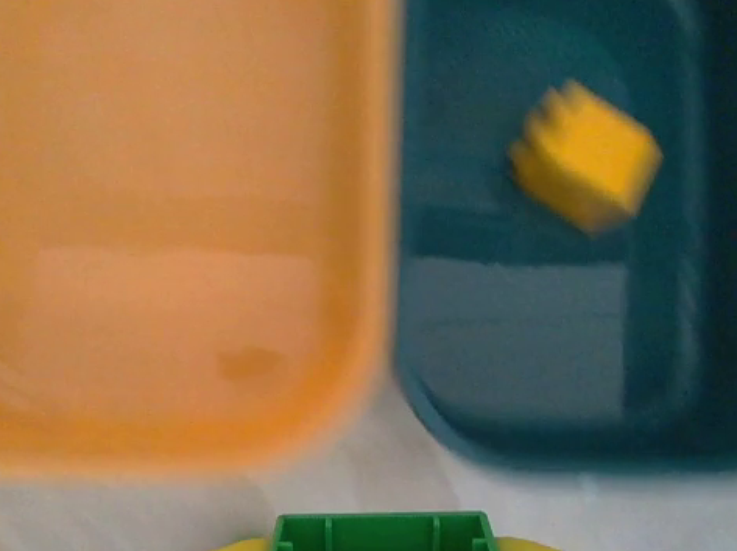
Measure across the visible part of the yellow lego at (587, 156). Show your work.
True span ≈ 4.5 cm
Edge pixels: (553, 209), (618, 110)
Span in pixels = √((618 - 553)² + (209 - 110)²) = 118 px
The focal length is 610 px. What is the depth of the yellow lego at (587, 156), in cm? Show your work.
Distance = focal length · true span / span in pixels = 610 · 4.5 / 118 = 23.3 cm
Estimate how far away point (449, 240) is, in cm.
25.8
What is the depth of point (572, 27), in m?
0.274
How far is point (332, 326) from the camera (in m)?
0.243
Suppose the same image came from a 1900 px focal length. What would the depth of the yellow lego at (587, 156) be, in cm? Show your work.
Distance = focal length · true span / span in pixels = 1900 · 4.5 / 118 = 72.5 cm
